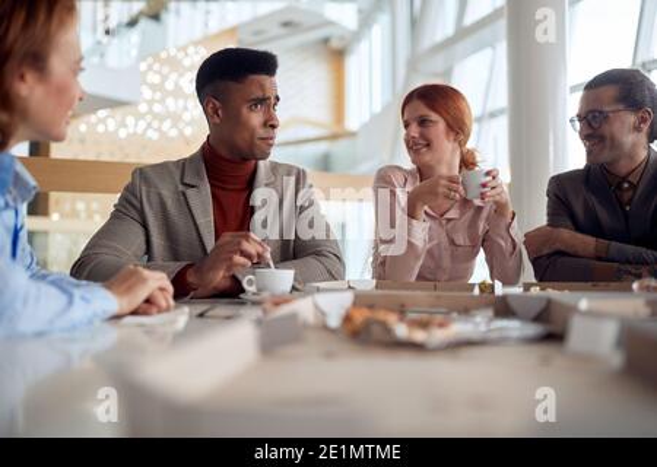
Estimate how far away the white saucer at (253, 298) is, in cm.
97.9
